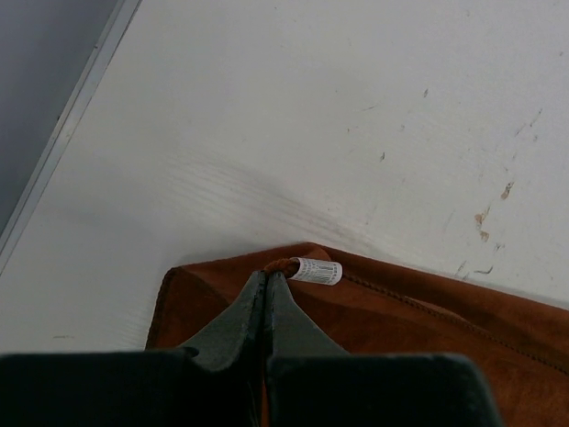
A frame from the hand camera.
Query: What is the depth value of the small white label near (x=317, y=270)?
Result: 15.7 centimetres
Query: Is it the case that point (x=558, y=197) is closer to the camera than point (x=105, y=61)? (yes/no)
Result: no
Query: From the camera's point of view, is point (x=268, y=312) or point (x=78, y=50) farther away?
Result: point (x=78, y=50)
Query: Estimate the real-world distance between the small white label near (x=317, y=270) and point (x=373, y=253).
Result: 12.1 centimetres
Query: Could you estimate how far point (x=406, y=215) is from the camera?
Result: 27.0 centimetres
